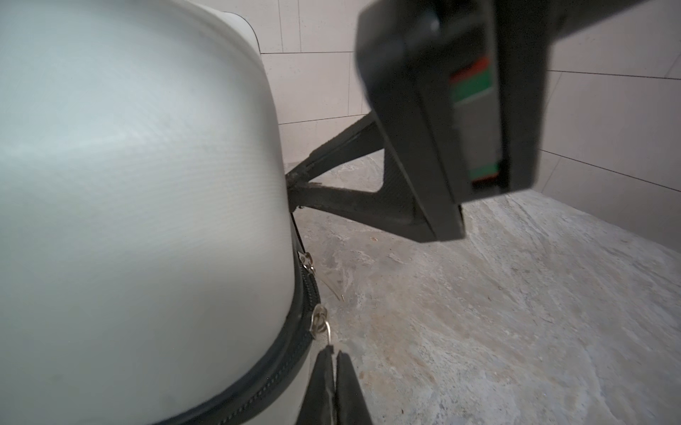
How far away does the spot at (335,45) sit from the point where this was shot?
Roughly 512 mm
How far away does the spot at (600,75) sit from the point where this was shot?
Roughly 402 mm
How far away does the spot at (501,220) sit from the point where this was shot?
Roughly 364 mm
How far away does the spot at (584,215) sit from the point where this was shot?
Roughly 372 mm
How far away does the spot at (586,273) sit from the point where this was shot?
Roughly 277 mm
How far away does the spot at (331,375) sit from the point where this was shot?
Roughly 76 mm
